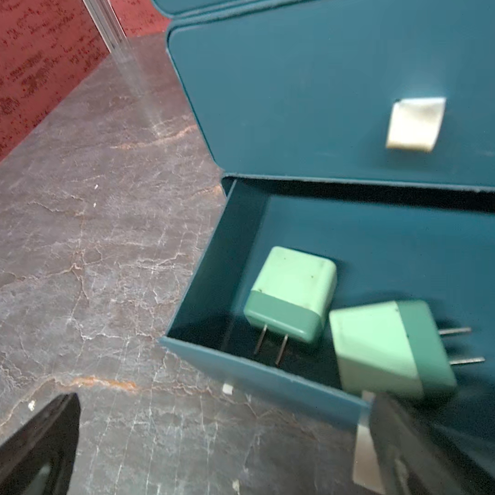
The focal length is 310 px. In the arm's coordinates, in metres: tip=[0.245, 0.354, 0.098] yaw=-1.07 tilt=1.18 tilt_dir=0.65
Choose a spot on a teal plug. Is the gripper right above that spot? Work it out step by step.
Teal plug: at (392, 357)
Spot straight below the gripper: (278, 453)
Offset right in the picture ≈ 0.060 m
Offset up in the picture ≈ 0.029 m
Picture right, in the arm's axes = (cos(yaw), sin(yaw)) = (cos(-1.07), sin(-1.07)) = (0.480, -0.877)
Picture up, in the arm's axes = (-sin(yaw), cos(yaw)) = (0.877, 0.480)
Move = offset right × picture right + offset up × picture up = 0.060 × (0.480, -0.877) + 0.029 × (0.877, 0.480) = (0.054, -0.039) m
New position = tip + move = (0.245, 0.354) + (0.054, -0.039) = (0.299, 0.315) m
Distance to move = √(0.054² + (-0.039)²) = 0.067 m
Lined up (within 0.02 m)? 0.067 ≥ 0.02, so no
